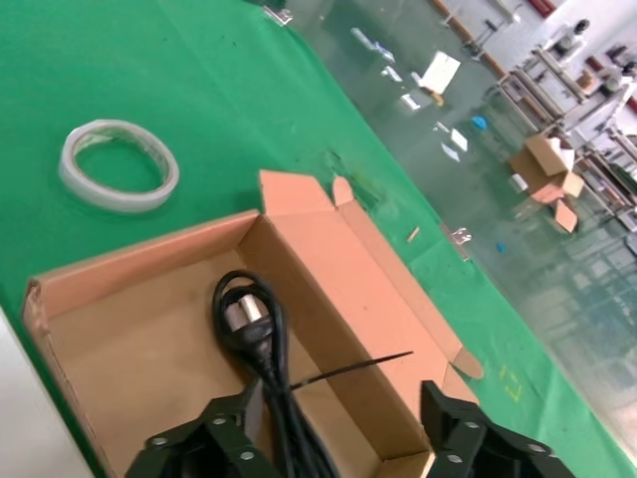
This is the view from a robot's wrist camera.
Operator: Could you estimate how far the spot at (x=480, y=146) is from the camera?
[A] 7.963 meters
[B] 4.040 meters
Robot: B
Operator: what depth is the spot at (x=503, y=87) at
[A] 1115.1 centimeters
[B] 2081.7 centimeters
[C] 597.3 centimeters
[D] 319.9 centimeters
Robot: C
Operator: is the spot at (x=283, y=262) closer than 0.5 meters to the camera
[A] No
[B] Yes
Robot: B
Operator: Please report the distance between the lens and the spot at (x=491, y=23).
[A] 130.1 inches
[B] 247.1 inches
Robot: B
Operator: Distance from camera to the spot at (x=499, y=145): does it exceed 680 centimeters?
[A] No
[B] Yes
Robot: A
